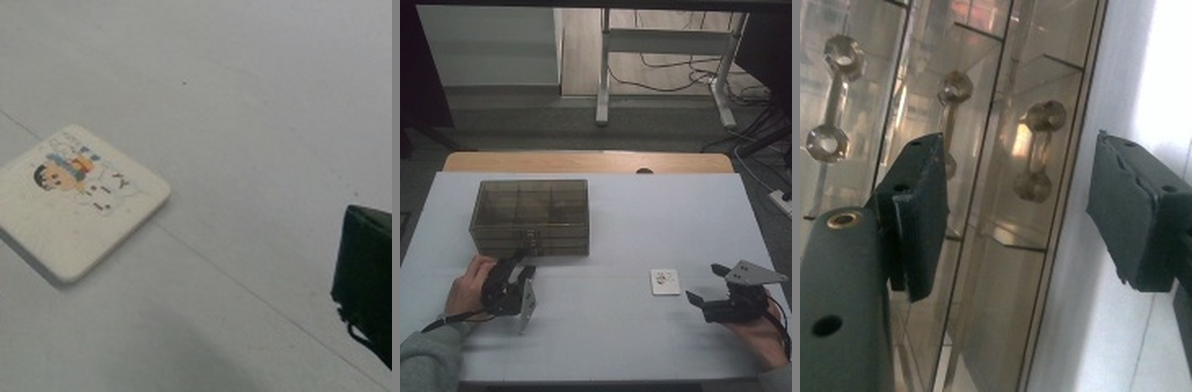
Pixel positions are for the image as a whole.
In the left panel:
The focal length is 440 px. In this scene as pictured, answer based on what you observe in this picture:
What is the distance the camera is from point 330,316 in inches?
6.03

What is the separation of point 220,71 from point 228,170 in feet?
0.237

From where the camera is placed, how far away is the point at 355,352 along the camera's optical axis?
0.146m

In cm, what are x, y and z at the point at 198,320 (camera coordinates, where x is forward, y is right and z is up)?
(14.3, 0.0, -4.1)

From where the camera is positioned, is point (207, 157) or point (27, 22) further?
point (27, 22)

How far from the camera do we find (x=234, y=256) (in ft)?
0.533

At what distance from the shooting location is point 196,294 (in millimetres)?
149

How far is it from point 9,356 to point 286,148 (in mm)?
144

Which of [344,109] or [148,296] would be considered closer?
[148,296]

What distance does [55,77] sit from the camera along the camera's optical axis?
0.704 feet

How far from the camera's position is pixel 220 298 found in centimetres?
15.0

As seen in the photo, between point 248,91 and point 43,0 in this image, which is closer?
point 248,91

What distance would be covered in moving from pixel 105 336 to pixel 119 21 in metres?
0.194

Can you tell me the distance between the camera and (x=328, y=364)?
5.59 inches

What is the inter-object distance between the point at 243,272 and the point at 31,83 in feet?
0.454

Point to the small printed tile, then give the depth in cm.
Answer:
[71,199], 15.8 cm

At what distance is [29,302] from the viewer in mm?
136

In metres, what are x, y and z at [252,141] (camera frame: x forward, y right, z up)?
(0.205, 0.024, 0.024)
